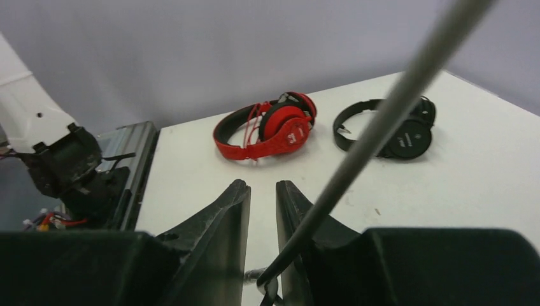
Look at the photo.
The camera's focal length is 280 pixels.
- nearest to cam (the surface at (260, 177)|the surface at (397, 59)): surface at (260, 177)
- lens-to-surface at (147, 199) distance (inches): 18.4
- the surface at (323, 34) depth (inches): 25.5
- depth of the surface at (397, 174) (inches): 16.6
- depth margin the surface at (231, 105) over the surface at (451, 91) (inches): 5.0
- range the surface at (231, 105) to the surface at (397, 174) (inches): 17.3
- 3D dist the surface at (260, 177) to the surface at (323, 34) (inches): 15.5
